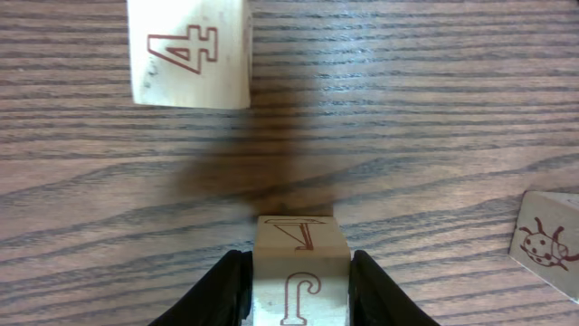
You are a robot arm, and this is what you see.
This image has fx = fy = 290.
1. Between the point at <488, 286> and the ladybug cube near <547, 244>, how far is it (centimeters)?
3
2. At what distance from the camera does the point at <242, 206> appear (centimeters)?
12
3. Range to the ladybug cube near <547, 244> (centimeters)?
11
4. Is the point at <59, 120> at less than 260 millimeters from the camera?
yes
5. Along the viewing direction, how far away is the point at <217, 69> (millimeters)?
78
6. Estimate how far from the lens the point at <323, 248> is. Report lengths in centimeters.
9
